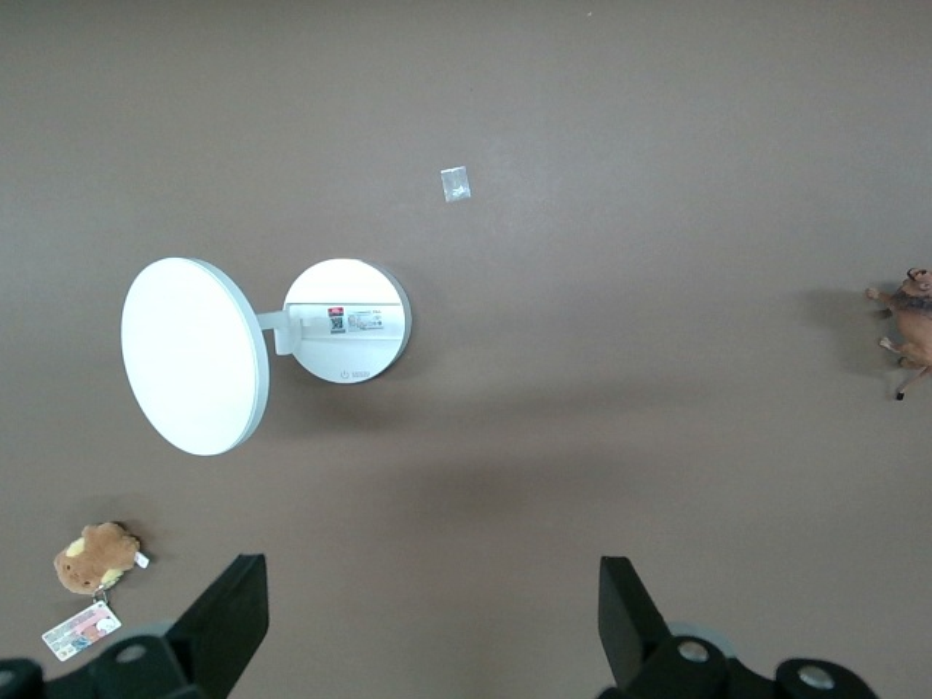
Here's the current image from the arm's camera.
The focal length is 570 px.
What's the actual width across the brown plush?
0.080 m or so.

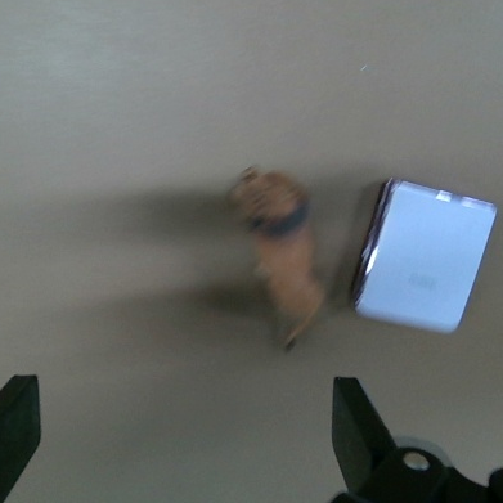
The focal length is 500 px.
What's the actual width across the phone?
0.074 m or so.

